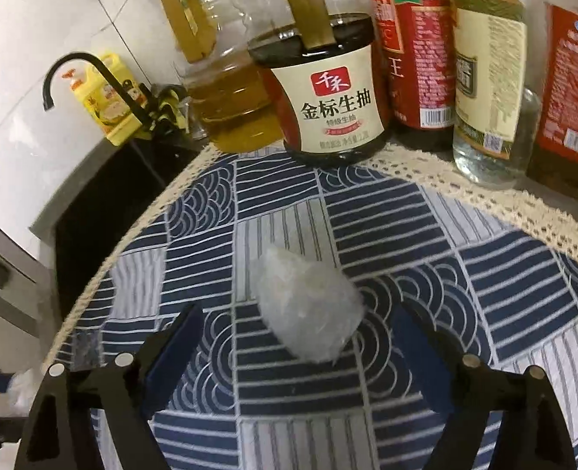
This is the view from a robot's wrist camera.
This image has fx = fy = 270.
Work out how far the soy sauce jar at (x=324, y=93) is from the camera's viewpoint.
approximately 16.0 cm
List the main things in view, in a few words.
Bottles, patterned cloth, crumpled whitish item, black gripper fingers
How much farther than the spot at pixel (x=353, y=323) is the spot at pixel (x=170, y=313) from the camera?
approximately 6.9 cm
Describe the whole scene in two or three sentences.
A crumpled, translucent whitish item lies on a dark blue and white patterned cloth with a beige lace-like edge. Several bottles of liquid stand along the back, including one with a cream label and Chinese writing. Black gripper fingers reach in from the bottom of the photo.
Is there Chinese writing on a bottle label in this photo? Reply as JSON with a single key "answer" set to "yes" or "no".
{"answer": "yes"}
